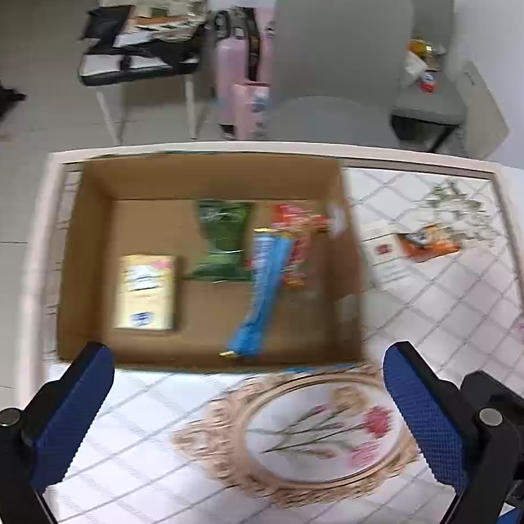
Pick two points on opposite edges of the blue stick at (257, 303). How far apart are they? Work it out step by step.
Physical span ≈ 15.6 cm
Edge pixels: (243, 356), (276, 236)
Span in pixels = sqrt((276 - 243)^2 + (356 - 236)^2) = 124 px
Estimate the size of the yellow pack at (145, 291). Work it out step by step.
Physical span ≈ 9.3 cm
Edge pixels: (142, 330), (149, 254)
Span in pixels = sqrt((149 - 142)^2 + (330 - 254)^2) = 76 px
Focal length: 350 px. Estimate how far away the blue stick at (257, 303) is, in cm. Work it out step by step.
Distance = focal length * physical span / span in pixels = 350 * 15.6 / 124 = 44.0 cm
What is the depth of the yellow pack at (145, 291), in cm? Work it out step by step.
Distance = focal length * physical span / span in pixels = 350 * 9.3 / 76 = 42.8 cm
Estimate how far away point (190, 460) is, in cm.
38.0
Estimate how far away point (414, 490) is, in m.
0.367
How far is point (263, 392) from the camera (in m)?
0.418
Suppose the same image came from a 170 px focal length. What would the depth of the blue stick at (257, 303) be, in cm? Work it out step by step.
Distance = focal length * physical span / span in pixels = 170 * 15.6 / 124 = 21.4 cm
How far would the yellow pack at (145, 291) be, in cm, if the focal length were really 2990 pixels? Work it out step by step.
Distance = focal length * physical span / span in pixels = 2990 * 9.3 / 76 = 365.9 cm
